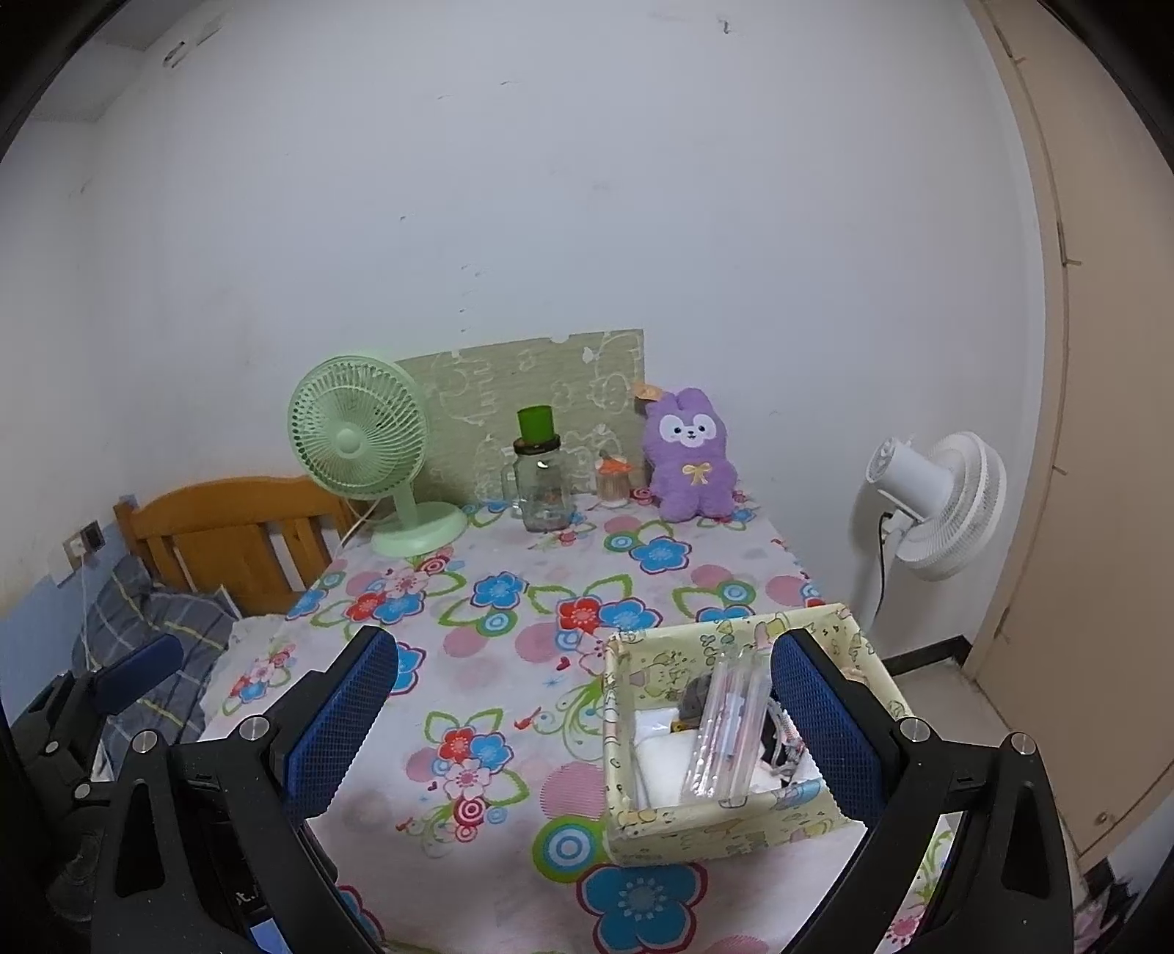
For the purple plush rabbit versus the patterned box near [650, 671] in the camera frame, the vertical direction is up.
Measured against the white fan near [947, 494], the green fan near [356, 412] falls to the left in the image.
The purple plush rabbit lies, in relation to the green fan near [356, 412], on the right side of it in the image.
